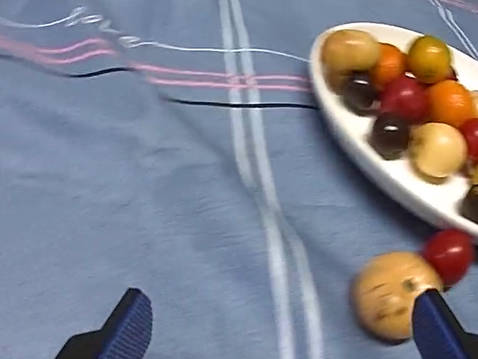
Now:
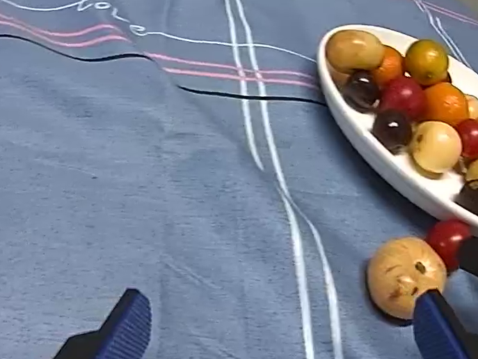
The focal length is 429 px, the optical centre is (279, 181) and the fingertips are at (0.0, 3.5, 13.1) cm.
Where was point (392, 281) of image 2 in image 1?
[377, 302]
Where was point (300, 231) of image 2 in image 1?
[285, 247]
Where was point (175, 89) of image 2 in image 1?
[161, 102]
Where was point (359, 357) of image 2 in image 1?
out of view
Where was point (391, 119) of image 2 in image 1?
[388, 123]
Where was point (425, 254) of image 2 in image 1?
[418, 269]
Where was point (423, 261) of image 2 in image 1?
[414, 277]
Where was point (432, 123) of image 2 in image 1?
[433, 125]
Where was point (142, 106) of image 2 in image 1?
[125, 122]
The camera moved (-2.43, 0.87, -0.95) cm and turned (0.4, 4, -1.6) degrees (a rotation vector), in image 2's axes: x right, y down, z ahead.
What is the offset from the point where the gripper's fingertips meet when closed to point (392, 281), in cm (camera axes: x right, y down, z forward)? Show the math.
Same point in image 1: (377, 302)
Lens distortion: small
Corrected for the turn = (377, 302) rotated by (-0.4, -4, 1.6) degrees = (343, 306)
Parallax in x = 343 - 392 = -49 px
Pixels from centre = 343 - 279 = 64 px
Depth = (focal length * move right - pixels from centre * move ahead) / parallax = (429 * (-2.43) - 64 * (-0.95)) / (-49) = (-1042.47 - (-60.8)) / (-49) = -981.67 / (-49) = 20.0 cm
Right of the camera: about 5.5 cm
Down from the camera: about 4.9 cm
Offset = (right, down, depth) - fingertips = (5.5, 4.9, 20.0) - (0.0, 3.5, 13.1) = (5.5, 1.4, 6.9) cm
Would closing now pinch that exact spot? no
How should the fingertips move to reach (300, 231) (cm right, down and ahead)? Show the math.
Same point in image 1: (285, 247)
Lens distortion: small
Corrected for the turn = (285, 247) rotated by (-0.4, -4, 1.6) degrees = (253, 250)
Parallax in x = 253 - 300 = -47 px
Pixels from centre = 253 - 279 = -26 px
Depth = (focal length * move right - pixels from centre * move ahead) / parallax = (429 * (-2.43) - (-26) * (-0.95)) / (-47) = (-1042.47 - 24.7) / (-47) = -1067.17 / (-47) = 22.7 cm
Right of the camera = (x - centre x) * depth / focal length = (300 - 279) * 22.7 / 429 = 1.1 cm
Down from the camera = (y - centre y) * depth / focal length = (231 - 181) * 22.7 / 429 = 2.6 cm
Offset = (right, down, depth) - fingertips = (1.1, 2.6, 22.7) - (0.0, 3.5, 13.1) = (1.1, -0.9, 9.6) cm
Would closing now pinch that exact spot? no
